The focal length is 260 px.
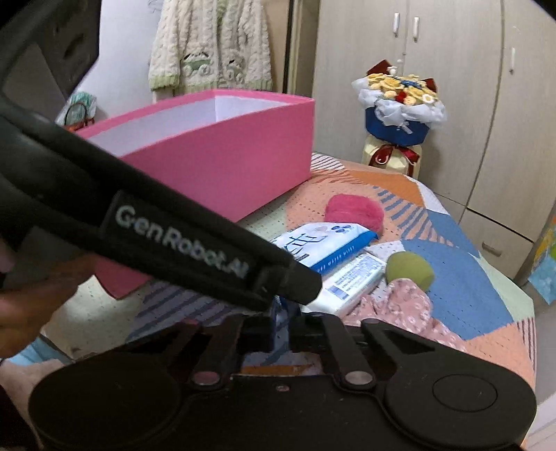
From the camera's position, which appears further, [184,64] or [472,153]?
[184,64]

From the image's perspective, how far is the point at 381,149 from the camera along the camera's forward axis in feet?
2.260

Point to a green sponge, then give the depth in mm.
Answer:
(410,271), 196 mm

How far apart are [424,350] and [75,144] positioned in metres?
0.105

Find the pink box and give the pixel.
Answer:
(215, 162)

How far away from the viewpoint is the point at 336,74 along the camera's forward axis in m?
0.823

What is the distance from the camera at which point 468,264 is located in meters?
0.245

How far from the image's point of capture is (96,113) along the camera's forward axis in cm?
105.6

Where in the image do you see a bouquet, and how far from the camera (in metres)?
[403,103], 0.545 metres

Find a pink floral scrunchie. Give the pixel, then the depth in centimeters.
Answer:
[399, 305], 16.5 centimeters

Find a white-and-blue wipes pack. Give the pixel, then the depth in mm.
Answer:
(326, 243), 204 mm

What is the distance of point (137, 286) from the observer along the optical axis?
19.6 cm

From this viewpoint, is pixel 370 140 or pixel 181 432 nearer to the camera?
pixel 181 432

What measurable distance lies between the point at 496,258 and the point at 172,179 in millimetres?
1106

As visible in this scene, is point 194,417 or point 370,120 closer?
point 194,417

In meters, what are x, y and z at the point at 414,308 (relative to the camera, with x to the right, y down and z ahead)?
(0.094, 0.045, 0.162)

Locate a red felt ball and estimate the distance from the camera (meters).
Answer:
(354, 210), 0.241 meters

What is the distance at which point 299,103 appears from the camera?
25.7 cm

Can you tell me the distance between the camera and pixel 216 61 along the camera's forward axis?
2.791 feet

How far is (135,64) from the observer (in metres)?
1.065

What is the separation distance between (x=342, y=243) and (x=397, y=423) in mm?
168

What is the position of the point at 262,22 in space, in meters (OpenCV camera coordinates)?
(-0.086, -1.003, 0.847)

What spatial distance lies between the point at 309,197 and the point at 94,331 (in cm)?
27.7
